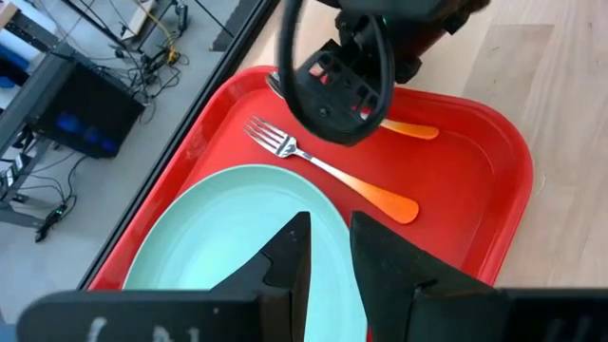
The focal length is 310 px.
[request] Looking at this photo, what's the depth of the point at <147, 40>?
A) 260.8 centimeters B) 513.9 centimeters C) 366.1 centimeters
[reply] A
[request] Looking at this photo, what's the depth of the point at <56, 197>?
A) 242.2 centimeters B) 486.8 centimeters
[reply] A
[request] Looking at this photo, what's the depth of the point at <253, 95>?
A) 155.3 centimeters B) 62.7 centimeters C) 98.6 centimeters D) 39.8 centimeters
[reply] D
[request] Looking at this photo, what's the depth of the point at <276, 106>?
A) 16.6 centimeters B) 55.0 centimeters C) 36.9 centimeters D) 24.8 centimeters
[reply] C
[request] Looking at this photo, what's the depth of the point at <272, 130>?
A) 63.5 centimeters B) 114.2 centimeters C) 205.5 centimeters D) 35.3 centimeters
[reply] D
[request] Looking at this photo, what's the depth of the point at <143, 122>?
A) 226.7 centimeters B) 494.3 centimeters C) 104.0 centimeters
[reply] A
